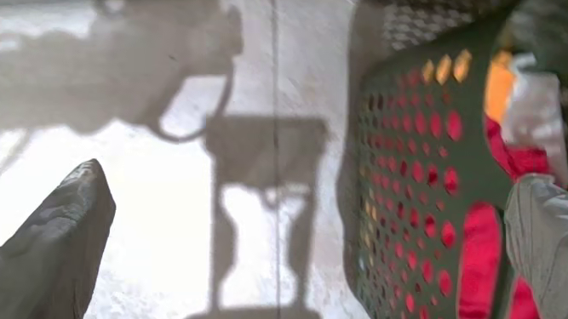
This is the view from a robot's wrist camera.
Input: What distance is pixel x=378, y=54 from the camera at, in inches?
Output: about 29 inches
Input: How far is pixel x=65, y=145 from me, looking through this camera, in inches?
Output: about 25 inches
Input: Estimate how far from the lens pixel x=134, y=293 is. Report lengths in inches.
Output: about 26 inches
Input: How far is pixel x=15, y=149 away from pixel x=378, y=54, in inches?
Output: about 18 inches
